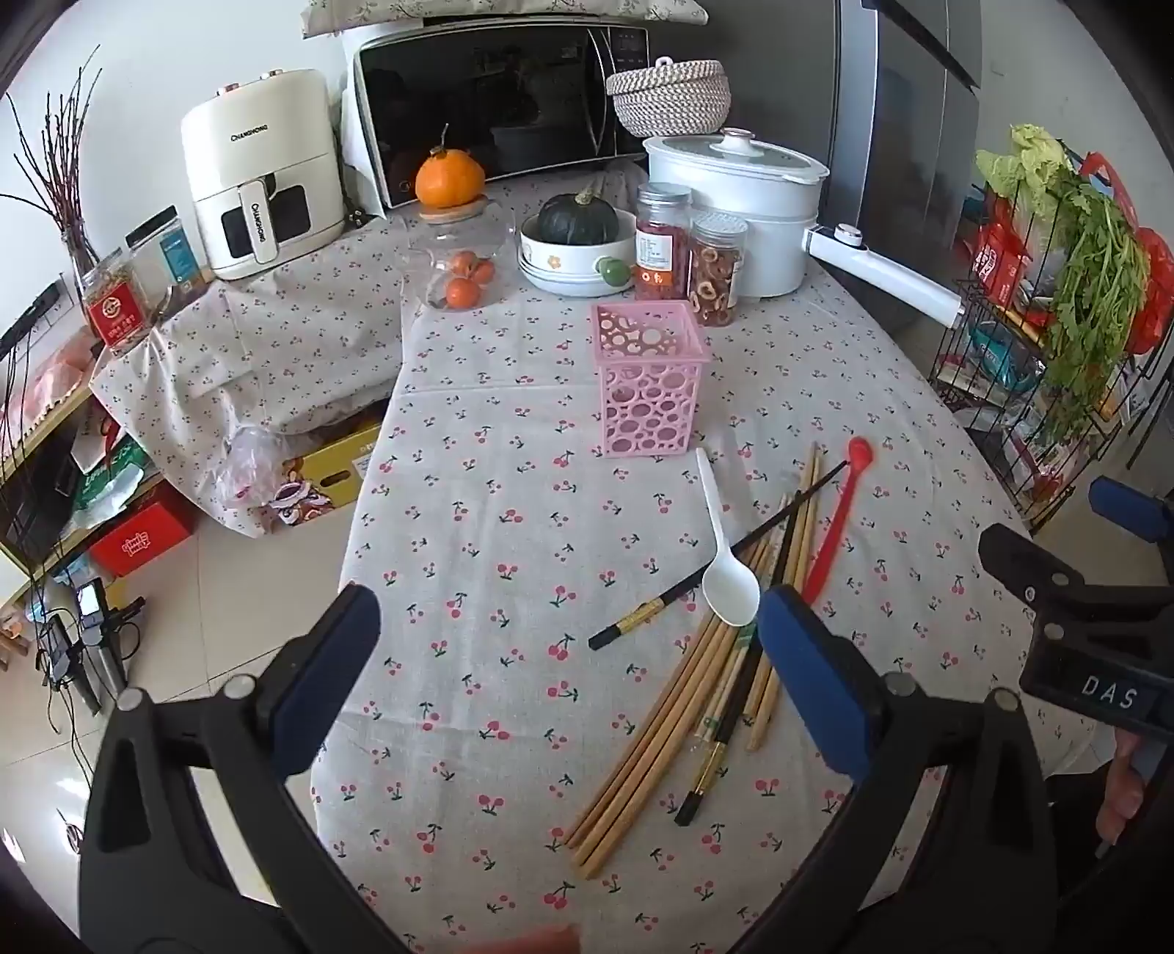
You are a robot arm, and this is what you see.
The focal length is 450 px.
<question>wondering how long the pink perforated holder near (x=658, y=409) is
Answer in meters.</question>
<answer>About 0.118 m.</answer>
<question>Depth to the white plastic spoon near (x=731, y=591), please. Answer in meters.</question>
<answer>About 0.263 m.</answer>
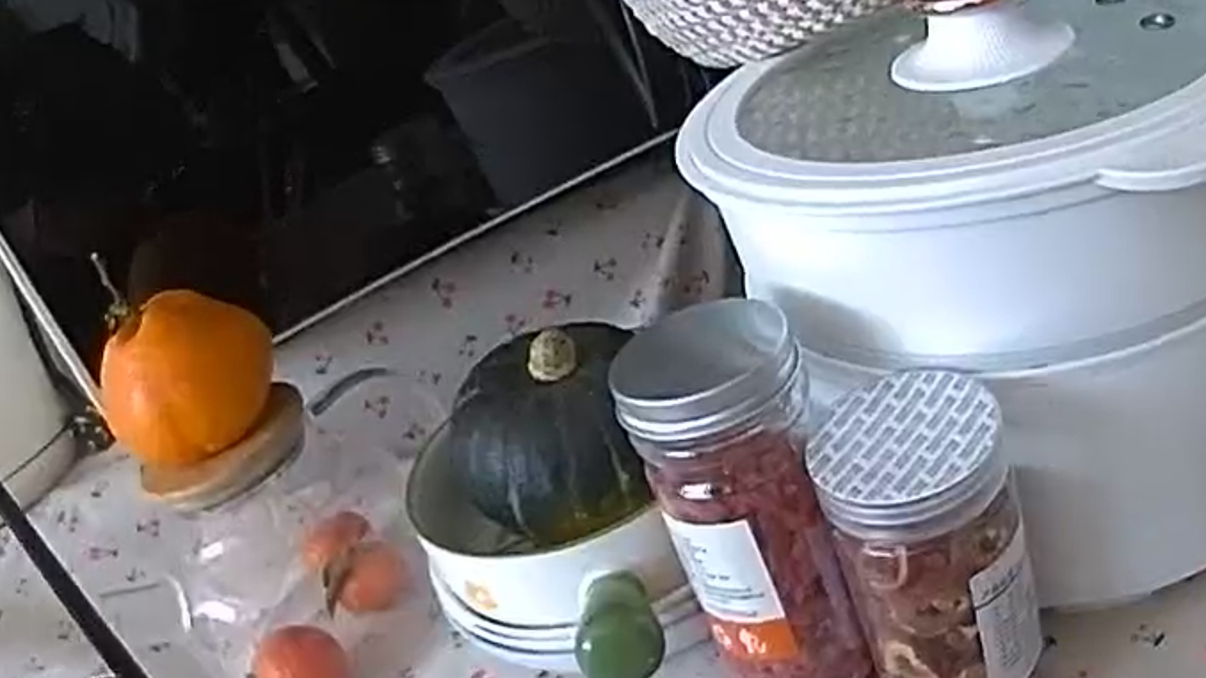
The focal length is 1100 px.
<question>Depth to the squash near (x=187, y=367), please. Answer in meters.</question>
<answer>About 0.436 m.</answer>
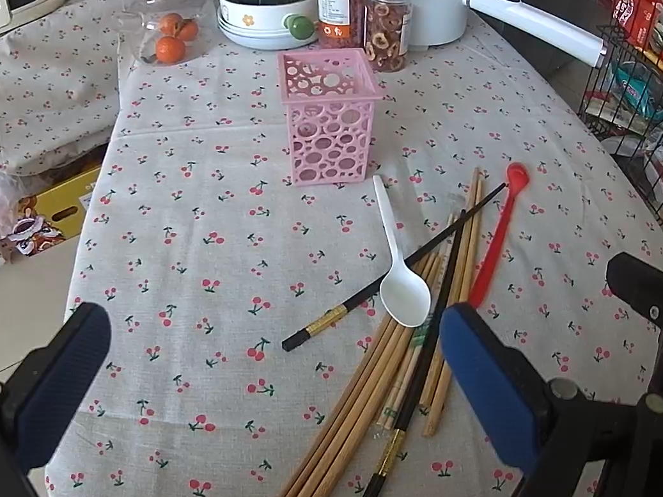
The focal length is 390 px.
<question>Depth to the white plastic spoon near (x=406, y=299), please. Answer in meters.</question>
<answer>About 0.264 m.</answer>
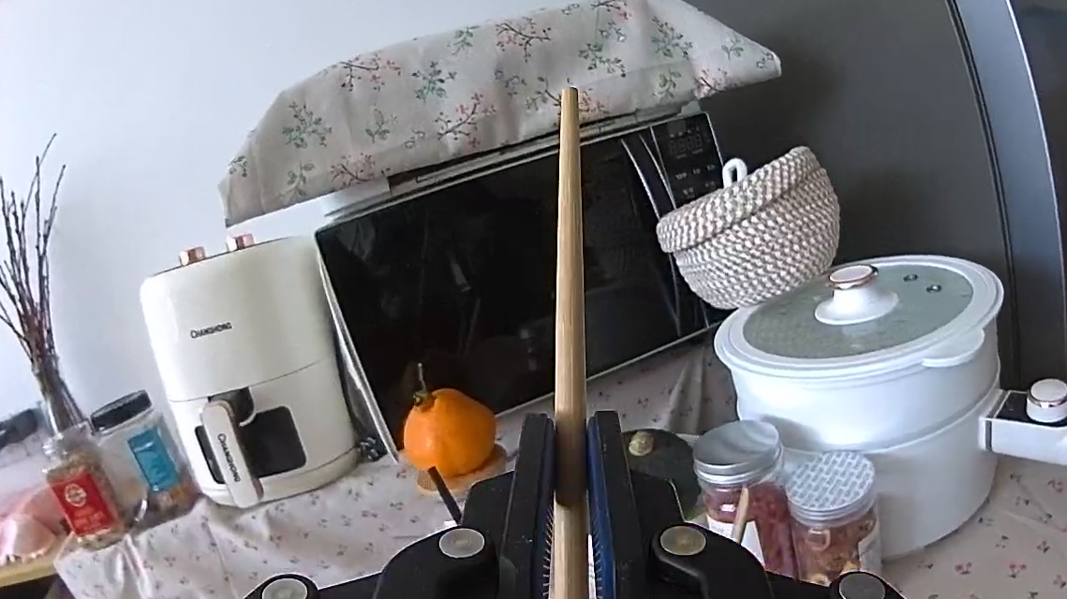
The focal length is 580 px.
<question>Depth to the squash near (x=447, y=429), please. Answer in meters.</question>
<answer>About 0.443 m.</answer>
